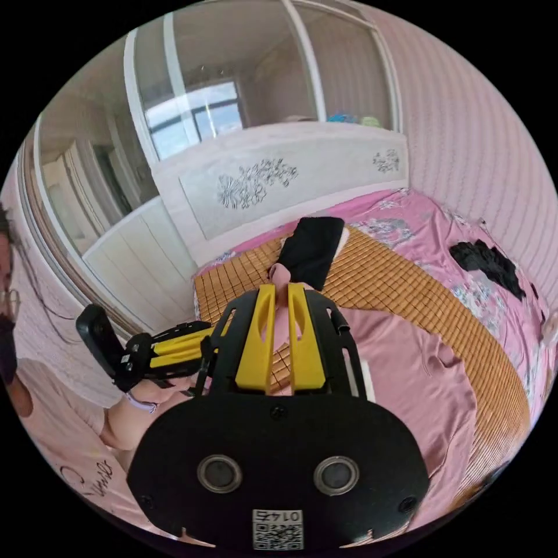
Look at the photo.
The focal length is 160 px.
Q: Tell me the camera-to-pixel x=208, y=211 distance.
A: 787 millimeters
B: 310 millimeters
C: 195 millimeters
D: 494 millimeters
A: A
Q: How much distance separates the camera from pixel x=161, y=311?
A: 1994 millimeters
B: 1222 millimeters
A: B
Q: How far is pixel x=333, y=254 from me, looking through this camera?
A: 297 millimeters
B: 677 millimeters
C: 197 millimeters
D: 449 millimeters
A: B
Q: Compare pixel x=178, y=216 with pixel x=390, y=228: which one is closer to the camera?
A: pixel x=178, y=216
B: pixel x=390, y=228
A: A
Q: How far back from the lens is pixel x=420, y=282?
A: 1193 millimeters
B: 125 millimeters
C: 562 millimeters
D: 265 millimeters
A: C
